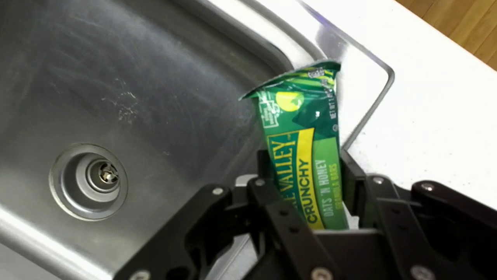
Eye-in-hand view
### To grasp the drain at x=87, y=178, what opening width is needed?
Roughly 11.3 cm.

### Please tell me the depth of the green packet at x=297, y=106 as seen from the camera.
Close to 14.5 cm.

